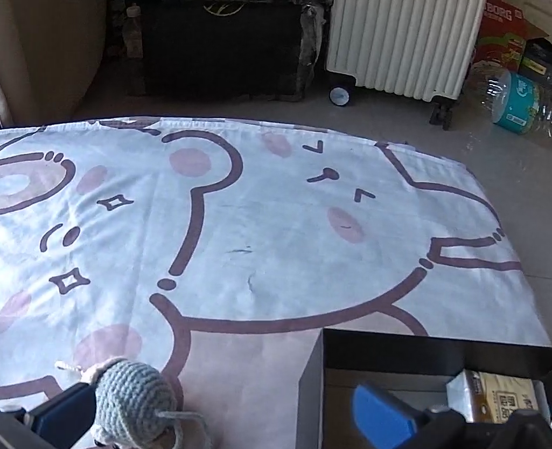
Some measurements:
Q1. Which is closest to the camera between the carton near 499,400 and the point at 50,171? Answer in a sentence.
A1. The carton near 499,400 and the point at 50,171 differ in depth, and the closer of them is the carton near 499,400.

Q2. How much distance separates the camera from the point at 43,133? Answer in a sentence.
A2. From the viewpoint of this photo, the point at 43,133 is 17.6 inches away.

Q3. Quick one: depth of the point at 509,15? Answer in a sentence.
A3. From the viewpoint of this photo, the point at 509,15 is 39.3 inches away.

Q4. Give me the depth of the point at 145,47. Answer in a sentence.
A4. In camera coordinates, the point at 145,47 has a depth of 31.4 inches.

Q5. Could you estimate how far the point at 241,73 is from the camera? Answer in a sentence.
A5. Along the camera's viewing axis, the point at 241,73 is 33.5 inches out.

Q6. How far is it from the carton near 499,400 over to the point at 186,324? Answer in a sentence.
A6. Between the carton near 499,400 and the point at 186,324, the distance is 9.0 inches.

